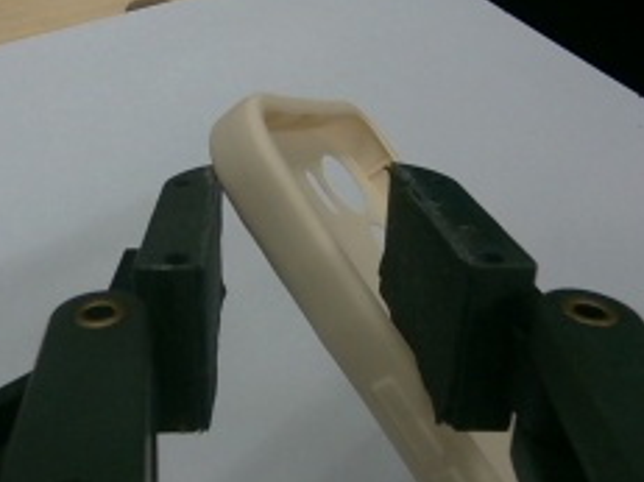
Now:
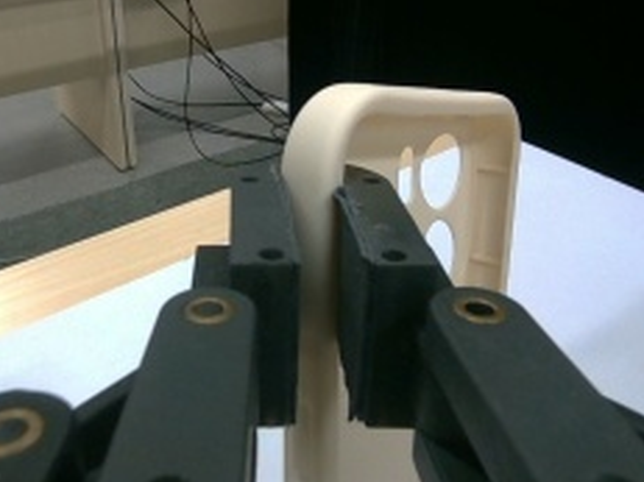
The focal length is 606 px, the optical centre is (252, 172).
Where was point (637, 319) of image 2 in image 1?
[513, 179]
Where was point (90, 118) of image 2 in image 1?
out of view
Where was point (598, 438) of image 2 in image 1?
on the gripper
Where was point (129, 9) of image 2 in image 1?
out of view
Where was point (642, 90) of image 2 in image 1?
out of view
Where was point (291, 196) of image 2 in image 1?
moved
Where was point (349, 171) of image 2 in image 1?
moved
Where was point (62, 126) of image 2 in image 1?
out of view
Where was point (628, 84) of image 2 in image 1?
out of view
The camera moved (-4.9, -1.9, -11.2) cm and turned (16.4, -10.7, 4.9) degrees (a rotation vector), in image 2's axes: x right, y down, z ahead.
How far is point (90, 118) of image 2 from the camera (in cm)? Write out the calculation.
Match in image 1: out of view, so can't triangulate
Estimated depth ≈ 196.8 cm
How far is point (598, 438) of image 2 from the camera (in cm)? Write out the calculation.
Match in image 1: it moves with the camera, so can't triangulate
Estimated depth ≈ 5.1 cm
